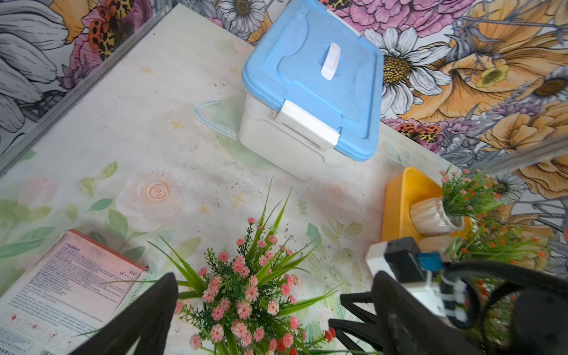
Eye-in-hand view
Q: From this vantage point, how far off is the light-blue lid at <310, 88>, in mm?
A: The camera is 314 mm from the light-blue lid at <310, 88>.
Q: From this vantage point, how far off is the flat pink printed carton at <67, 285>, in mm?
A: The camera is 225 mm from the flat pink printed carton at <67, 285>.
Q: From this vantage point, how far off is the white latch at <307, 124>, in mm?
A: The camera is 283 mm from the white latch at <307, 124>.
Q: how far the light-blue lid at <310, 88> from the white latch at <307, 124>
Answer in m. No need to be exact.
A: ~0.07 m
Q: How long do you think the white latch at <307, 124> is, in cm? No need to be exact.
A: I'd guess 9 cm.
